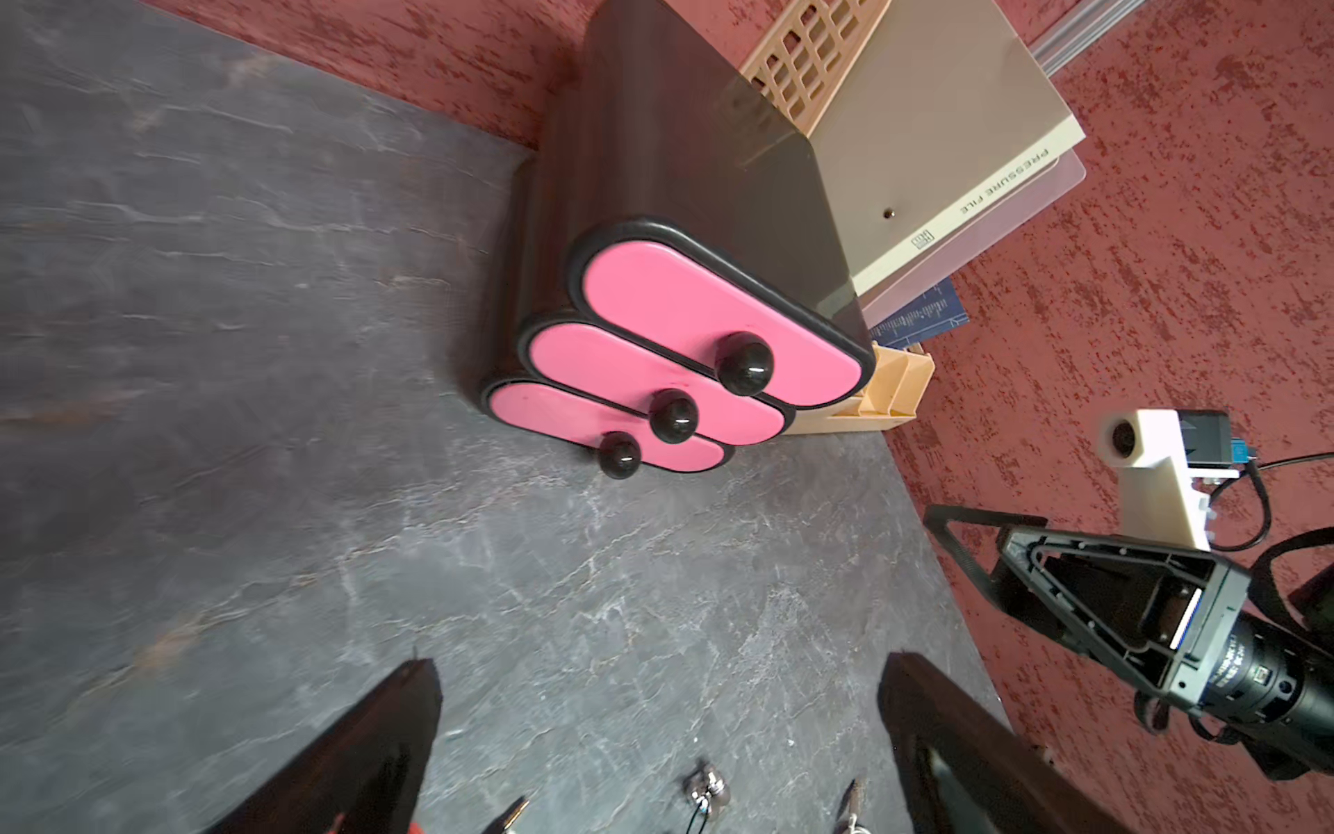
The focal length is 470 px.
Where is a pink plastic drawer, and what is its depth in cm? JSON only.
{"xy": [650, 290], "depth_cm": 21.8}
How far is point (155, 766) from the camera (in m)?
0.173
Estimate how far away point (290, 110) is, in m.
0.309
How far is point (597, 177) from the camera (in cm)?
20.9
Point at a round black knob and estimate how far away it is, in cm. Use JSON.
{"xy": [674, 412], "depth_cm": 27.2}
